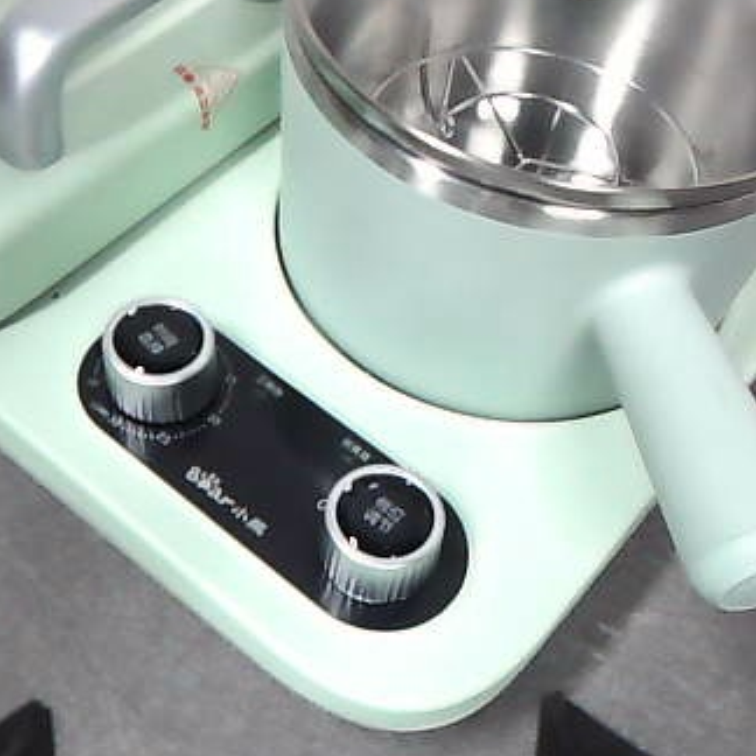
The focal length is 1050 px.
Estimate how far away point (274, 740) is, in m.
0.327
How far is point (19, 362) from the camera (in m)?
0.326
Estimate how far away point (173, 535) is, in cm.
29.9
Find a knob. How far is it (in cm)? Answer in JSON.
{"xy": [386, 519], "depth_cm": 28.3}
